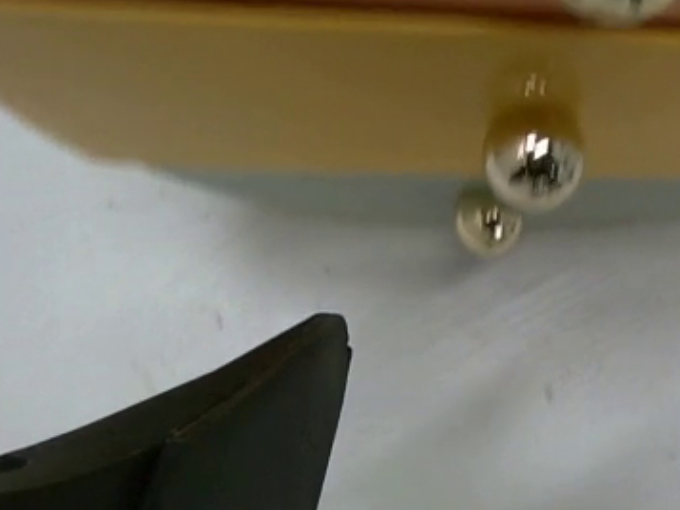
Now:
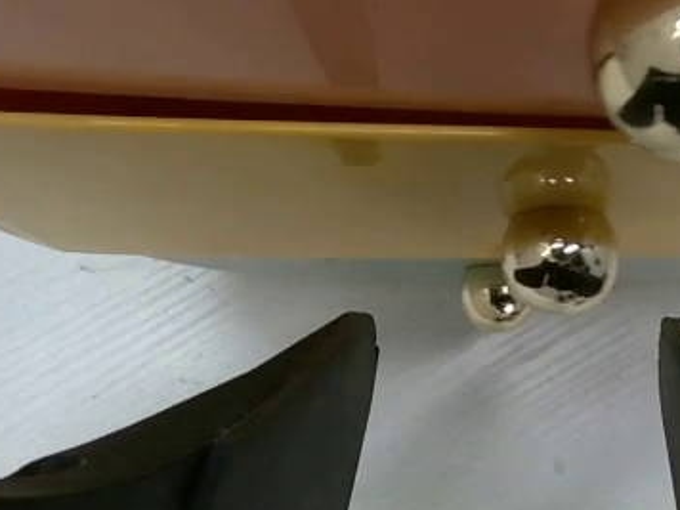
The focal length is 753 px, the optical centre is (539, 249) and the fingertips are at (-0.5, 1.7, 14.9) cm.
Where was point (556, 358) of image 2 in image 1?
[547, 293]
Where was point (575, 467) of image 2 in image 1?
[574, 413]
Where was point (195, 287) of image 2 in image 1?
[212, 222]
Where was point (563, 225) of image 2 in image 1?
[535, 126]
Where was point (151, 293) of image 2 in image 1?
[171, 228]
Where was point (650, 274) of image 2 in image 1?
[631, 202]
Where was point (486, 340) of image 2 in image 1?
[478, 272]
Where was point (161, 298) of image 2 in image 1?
[179, 233]
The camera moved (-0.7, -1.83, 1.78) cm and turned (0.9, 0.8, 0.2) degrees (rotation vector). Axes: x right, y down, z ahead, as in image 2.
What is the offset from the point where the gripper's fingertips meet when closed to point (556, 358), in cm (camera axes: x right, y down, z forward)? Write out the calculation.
Match in image 1: (547, 293)
Lens distortion: small
Without the rotation = (547, 293) rotated by (-0.9, -0.8, -0.2) degrees = (537, 305)
Disparity in y = 305 − 358 = -53 px
Pixels from centre = 305 − 249 = 56 px
Depth = (focal length × move down − pixels from centre × move ahead) ÷ disparity = (753 × (-1.83) − 56 × 1.78) ÷ (-53) = (-1377.99 − 99.68) ÷ (-53) = -1477.67 ÷ (-53) = 27.9 cm
Right of the camera = (x − centre x) × depth ÷ focal length = (556 − 539) × 27.9 ÷ 753 = 0.6 cm
Down from the camera = (y − centre y) × depth ÷ focal length = (358 − 249) × 27.9 ÷ 753 = 4.0 cm
From the fingertips = (right, down, depth) − fingertips = (0.6, 4.0, 27.9) − (-0.5, 1.7, 14.9) = (1.1, 2.3, 13.0) cm
Is that point where the fingertips would close? no
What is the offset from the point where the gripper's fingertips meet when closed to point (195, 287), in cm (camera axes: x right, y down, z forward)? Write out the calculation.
Match in image 1: (212, 222)
Lens distortion: small
Without the rotation = (212, 222) rotated by (-0.9, -0.8, -0.2) degrees = (199, 235)
Disparity in y = 235 − 287 = -52 px
Pixels from centre = 235 − 249 = -14 px
Depth = (focal length × move down − pixels from centre × move ahead) ÷ disparity = (753 × (-1.83) − (-14) × 1.78) ÷ (-52) = (-1377.99 − (-24.92)) ÷ (-52) = -1353.07 ÷ (-52) = 26.0 cm
Right of the camera = (x − centre x) × depth ÷ focal length = (195 − 539) × 26.0 ÷ 753 = -11.9 cm
Down from the camera = (y − centre y) × depth ÷ focal length = (287 − 249) × 26.0 ÷ 753 = 1.3 cm
From the fingertips = (right, down, depth) − fingertips = (-11.9, 1.3, 26.0) − (-0.5, 1.7, 14.9) = (-11.4, -0.4, 11.1) cm
Is that point where the fingertips would close? no
